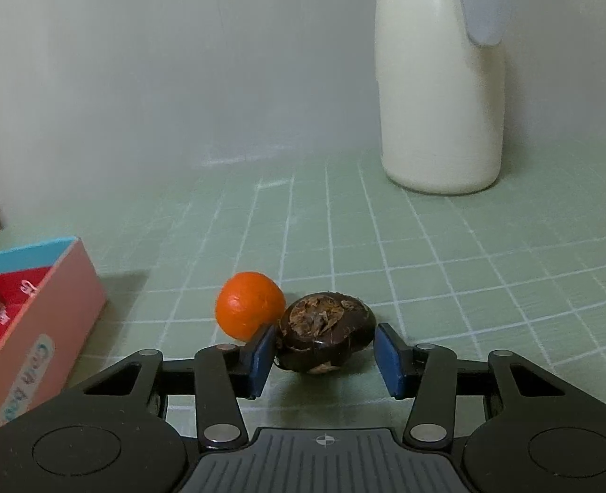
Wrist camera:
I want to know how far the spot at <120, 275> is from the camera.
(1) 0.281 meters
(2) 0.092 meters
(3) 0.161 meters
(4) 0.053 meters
(1)
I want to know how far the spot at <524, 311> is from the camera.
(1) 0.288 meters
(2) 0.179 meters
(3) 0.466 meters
(2)
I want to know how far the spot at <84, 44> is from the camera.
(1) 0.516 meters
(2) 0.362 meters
(2)
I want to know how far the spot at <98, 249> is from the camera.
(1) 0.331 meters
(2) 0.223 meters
(1)
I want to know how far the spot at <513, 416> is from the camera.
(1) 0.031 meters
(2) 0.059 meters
(2)
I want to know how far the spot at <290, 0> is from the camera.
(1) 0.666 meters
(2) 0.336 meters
(2)
